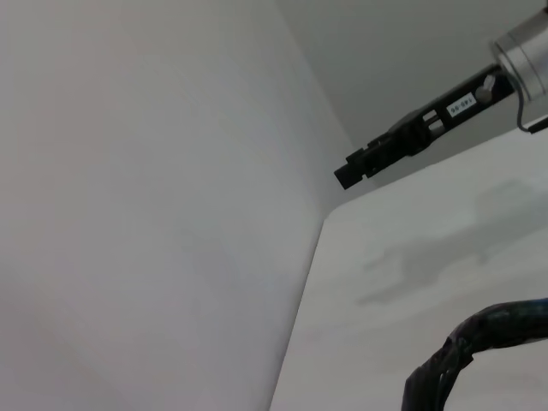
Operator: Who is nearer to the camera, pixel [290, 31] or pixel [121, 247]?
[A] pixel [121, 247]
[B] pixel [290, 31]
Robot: A
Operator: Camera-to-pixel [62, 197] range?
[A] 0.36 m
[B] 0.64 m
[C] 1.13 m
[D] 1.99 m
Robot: A
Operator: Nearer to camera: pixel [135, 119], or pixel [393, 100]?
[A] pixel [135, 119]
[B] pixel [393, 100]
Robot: A
